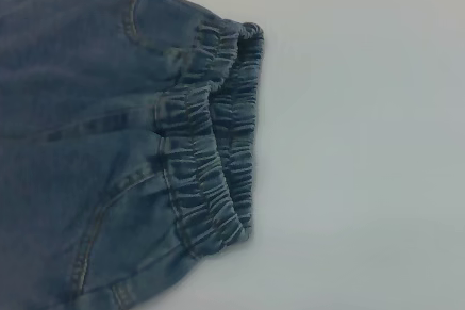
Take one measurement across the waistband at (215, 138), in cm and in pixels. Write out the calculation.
Actual size ≈ 6.9 cm
Endpoints: (162, 135), (252, 141)
Apparent size = sqrt((252 - 162)^2 + (141 - 135)^2) = 90 px
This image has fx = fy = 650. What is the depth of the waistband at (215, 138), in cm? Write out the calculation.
Distance = focal length * actual size / apparent size = 650 * 6.9 / 90 = 49.8 cm
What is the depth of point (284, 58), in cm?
57.0
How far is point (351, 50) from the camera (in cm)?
56.9
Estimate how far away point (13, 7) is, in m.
0.58
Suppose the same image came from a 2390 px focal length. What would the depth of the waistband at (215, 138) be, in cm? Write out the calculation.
Distance = focal length * actual size / apparent size = 2390 * 6.9 / 90 = 183.2 cm
